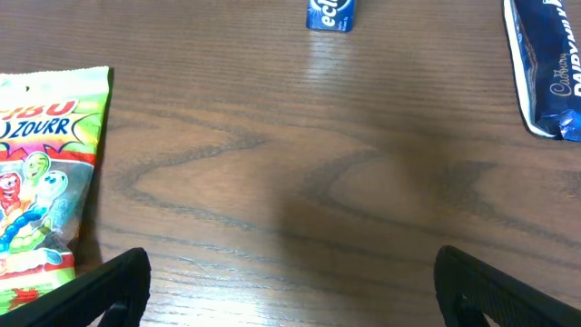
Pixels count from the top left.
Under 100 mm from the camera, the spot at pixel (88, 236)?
No.
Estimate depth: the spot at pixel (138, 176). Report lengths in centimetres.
21.3 cm.
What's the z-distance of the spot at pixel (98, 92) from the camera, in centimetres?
23.9 cm.
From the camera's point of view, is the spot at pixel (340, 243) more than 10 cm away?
Yes.
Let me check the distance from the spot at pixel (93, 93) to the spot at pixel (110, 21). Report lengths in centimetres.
7.6 cm.
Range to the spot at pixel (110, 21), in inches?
10.4 in.
